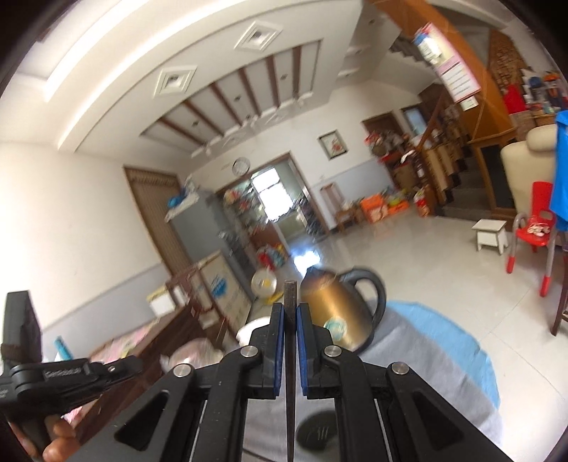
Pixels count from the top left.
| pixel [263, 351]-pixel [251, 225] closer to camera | pixel [263, 351] |
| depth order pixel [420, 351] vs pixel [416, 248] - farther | pixel [416, 248] |
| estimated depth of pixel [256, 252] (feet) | 14.2 |
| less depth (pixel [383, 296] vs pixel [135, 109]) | pixel [383, 296] |
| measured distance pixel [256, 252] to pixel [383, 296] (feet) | 12.9 |
